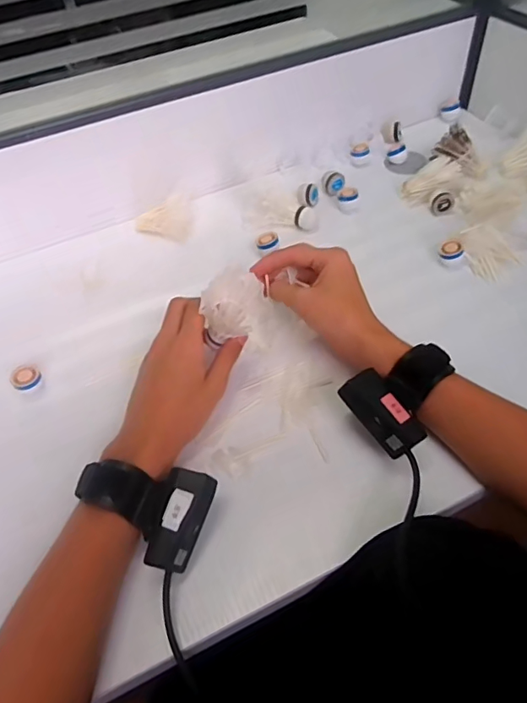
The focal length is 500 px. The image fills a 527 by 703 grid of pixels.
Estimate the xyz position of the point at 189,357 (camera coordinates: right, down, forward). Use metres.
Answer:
(-0.061, 0.005, 0.411)

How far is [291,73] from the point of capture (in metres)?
0.679

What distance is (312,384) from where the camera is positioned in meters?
0.462

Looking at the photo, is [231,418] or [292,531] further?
[231,418]

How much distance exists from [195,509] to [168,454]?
52 millimetres

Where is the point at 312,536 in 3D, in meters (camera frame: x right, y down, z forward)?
(0.037, 0.140, 0.378)

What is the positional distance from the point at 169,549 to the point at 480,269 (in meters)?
0.425

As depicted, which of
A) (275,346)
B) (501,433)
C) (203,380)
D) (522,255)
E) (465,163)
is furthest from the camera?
(465,163)

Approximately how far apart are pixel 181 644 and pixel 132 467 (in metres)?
0.124

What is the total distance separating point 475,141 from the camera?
750 millimetres

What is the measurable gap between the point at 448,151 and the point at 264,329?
0.352m

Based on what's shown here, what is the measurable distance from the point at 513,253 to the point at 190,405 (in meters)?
0.397

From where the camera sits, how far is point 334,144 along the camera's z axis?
70.1cm

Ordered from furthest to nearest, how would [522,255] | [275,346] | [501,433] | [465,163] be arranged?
[465,163]
[522,255]
[275,346]
[501,433]

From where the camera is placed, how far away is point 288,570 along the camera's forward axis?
367 mm

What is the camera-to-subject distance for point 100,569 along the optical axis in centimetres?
35.2

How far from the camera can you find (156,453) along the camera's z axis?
0.388m

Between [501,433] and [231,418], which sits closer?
[501,433]

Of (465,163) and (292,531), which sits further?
(465,163)

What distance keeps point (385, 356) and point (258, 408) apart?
12.2 cm

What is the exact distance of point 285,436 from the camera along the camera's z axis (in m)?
0.435

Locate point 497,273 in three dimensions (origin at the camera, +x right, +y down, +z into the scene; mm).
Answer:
(255, -85, 544)

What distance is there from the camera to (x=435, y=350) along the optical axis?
1.356ft
